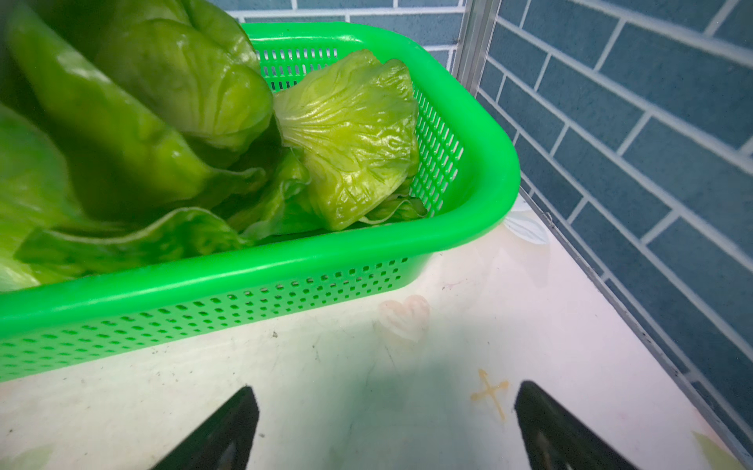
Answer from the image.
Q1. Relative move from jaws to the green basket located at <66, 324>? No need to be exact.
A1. left: 10 cm, up: 3 cm, forward: 0 cm

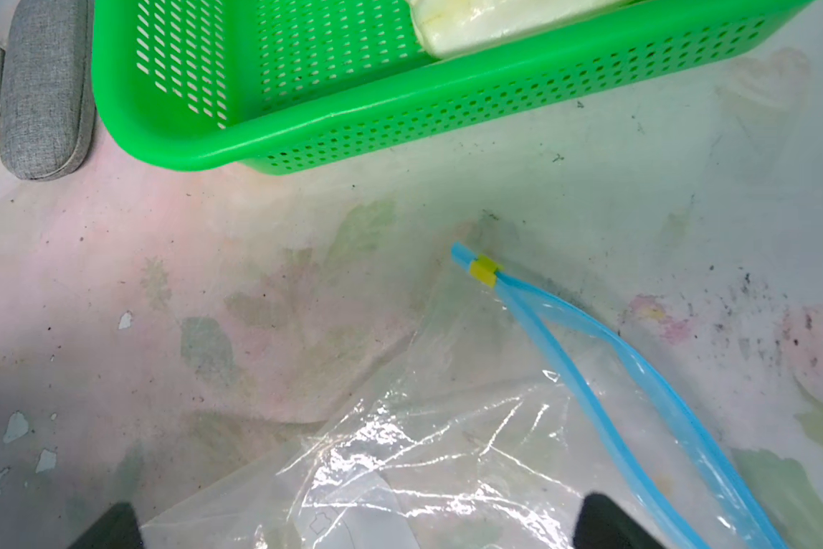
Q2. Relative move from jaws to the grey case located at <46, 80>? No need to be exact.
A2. left: 23 cm, up: 3 cm, forward: 31 cm

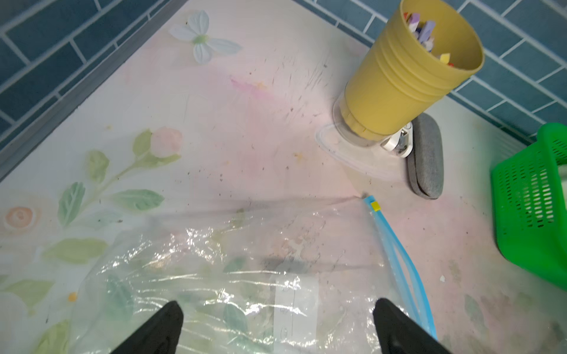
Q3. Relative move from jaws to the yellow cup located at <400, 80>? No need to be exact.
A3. right: 14 cm, up: 9 cm, forward: 20 cm

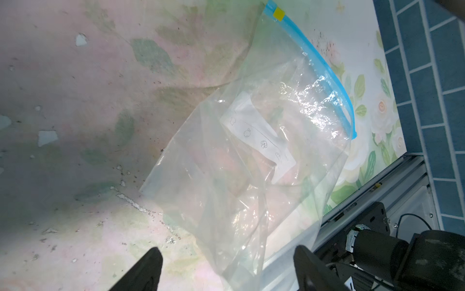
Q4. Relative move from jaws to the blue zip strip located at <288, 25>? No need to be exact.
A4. right: 8 cm, up: 14 cm, forward: 21 cm

